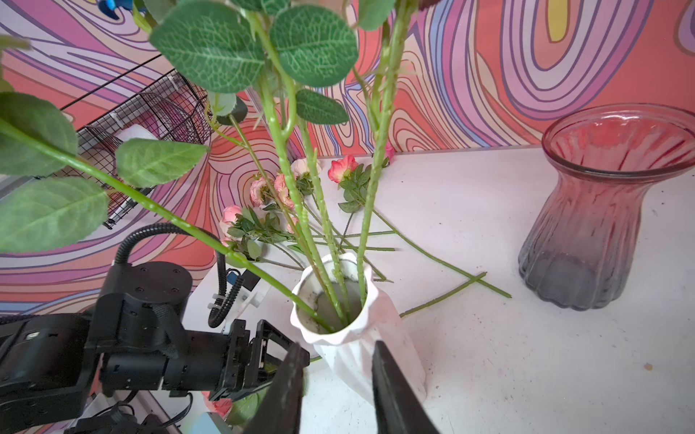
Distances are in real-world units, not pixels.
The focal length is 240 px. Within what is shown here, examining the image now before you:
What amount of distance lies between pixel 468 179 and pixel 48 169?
0.59 metres

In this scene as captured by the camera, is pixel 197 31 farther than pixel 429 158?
No

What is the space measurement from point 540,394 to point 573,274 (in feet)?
0.43

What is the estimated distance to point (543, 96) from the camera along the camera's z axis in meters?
0.48

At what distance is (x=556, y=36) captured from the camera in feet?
1.38

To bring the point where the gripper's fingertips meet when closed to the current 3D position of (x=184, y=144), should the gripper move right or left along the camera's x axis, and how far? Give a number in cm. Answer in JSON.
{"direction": "left", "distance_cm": 9.3}

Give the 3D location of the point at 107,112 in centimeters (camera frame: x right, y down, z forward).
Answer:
(-46.5, -20.2, 50.1)

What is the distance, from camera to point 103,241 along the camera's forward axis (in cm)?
54.1

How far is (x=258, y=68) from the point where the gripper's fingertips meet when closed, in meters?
0.12

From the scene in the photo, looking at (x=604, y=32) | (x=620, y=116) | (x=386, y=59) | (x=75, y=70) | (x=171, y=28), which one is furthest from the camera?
(x=75, y=70)

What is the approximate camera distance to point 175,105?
606mm

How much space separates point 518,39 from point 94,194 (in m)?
0.64

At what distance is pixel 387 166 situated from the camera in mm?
666

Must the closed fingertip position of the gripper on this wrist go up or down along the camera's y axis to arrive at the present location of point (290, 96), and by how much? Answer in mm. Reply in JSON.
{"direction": "up", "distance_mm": 105}

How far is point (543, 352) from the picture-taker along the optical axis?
0.975 feet

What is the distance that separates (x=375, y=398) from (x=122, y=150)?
17.6 centimetres

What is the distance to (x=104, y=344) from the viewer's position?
0.21 metres

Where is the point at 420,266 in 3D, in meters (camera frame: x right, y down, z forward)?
(0.155, 0.084, 0.434)

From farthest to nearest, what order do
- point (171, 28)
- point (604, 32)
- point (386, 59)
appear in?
point (604, 32), point (386, 59), point (171, 28)

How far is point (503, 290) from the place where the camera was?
0.36 m

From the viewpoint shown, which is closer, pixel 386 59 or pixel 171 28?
pixel 171 28

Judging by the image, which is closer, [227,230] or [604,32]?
[604,32]

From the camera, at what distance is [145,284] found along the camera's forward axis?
0.781 ft

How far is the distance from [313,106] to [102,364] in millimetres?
292

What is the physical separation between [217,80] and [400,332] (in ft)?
0.69

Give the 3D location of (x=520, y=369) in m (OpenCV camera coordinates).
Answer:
(0.229, 0.174, 0.296)

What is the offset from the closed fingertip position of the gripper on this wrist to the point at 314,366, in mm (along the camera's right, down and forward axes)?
(-30, 177, 300)
